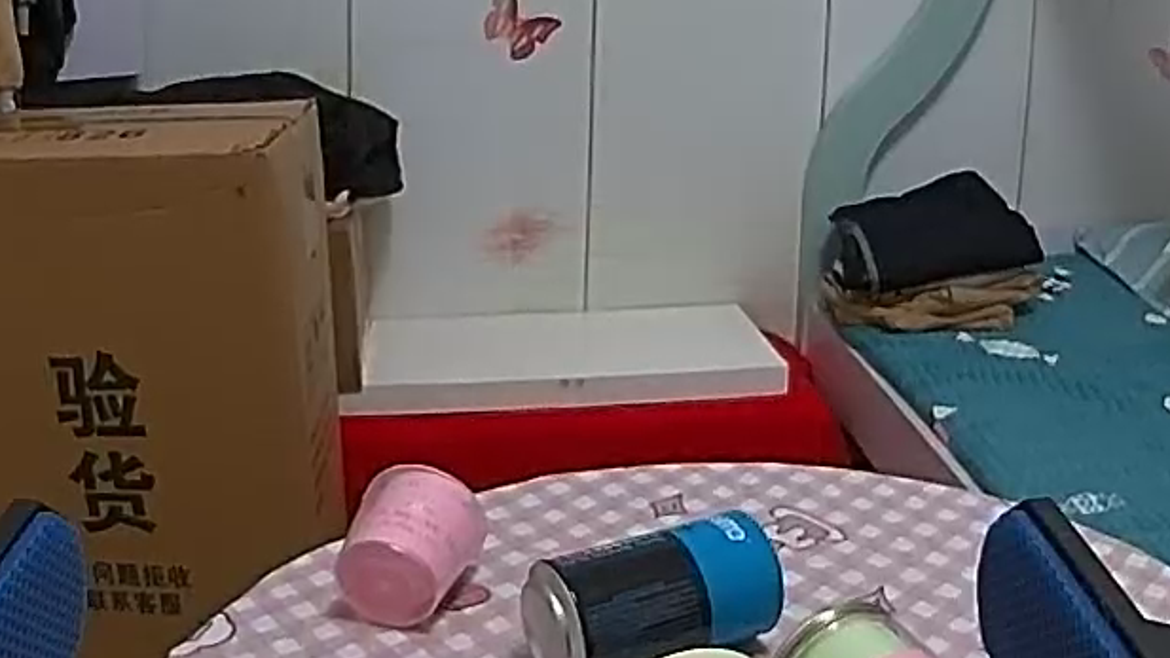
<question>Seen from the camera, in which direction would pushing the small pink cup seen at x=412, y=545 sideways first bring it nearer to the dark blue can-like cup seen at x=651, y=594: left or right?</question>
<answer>right</answer>
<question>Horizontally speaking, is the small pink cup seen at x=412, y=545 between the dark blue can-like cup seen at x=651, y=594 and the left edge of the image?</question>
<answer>yes</answer>
